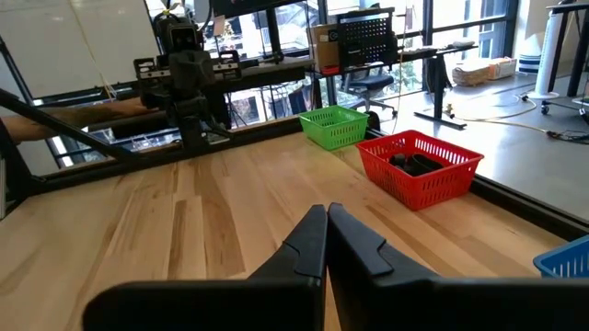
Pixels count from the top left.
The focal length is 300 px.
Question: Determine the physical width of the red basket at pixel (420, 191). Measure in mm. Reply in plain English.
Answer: The red basket at pixel (420, 191) is roughly 161 millimetres across.

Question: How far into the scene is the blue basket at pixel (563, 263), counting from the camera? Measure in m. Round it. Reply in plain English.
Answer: Relative to the camera, the blue basket at pixel (563, 263) sits at a depth of 0.22 metres.

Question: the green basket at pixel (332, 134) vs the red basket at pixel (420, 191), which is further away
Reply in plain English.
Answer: Of the green basket at pixel (332, 134) and the red basket at pixel (420, 191), the one with the larger depth is the green basket.

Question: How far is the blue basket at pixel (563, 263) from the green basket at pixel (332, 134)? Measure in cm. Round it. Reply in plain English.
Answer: The direct distance between the blue basket at pixel (563, 263) and the green basket at pixel (332, 134) works out to 44 centimetres.

